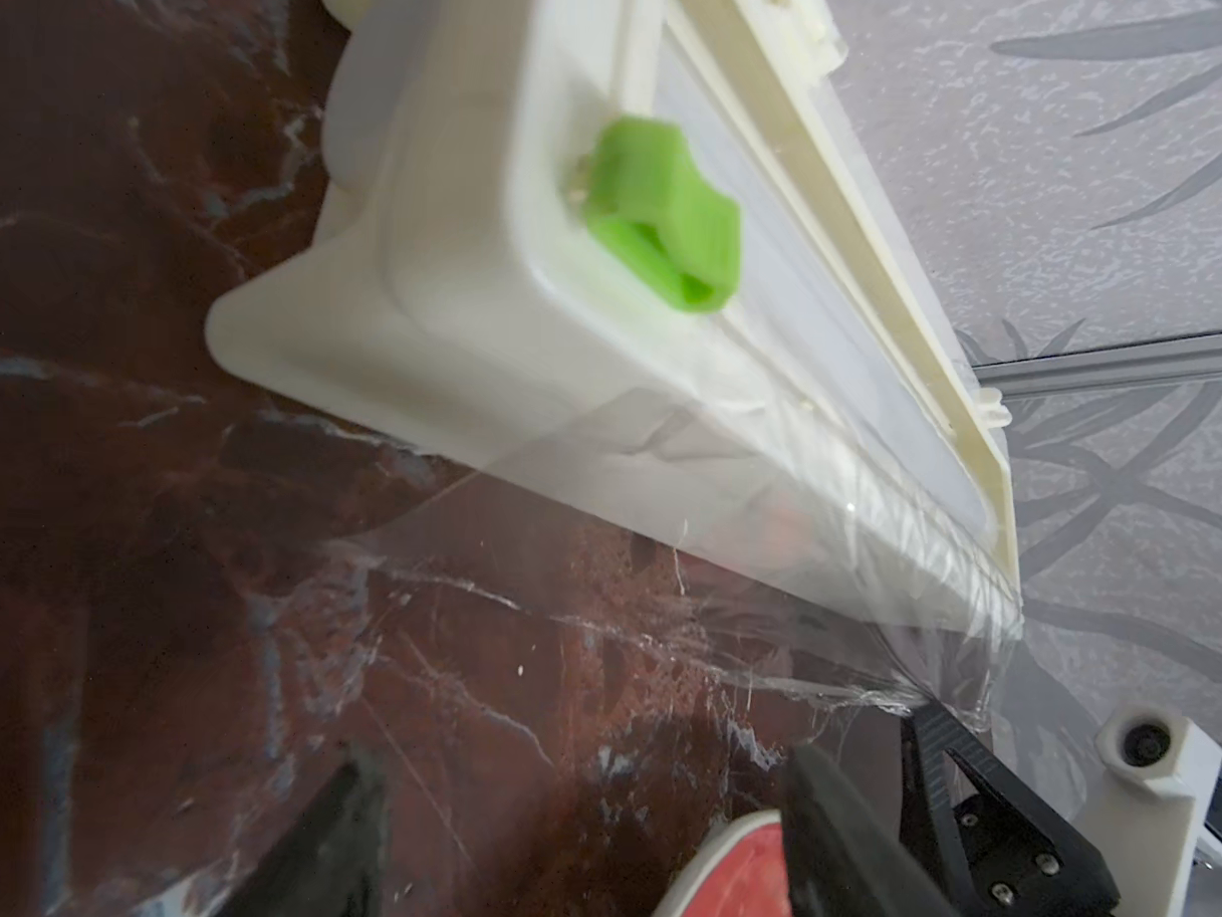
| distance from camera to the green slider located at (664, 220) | 6.6 cm |
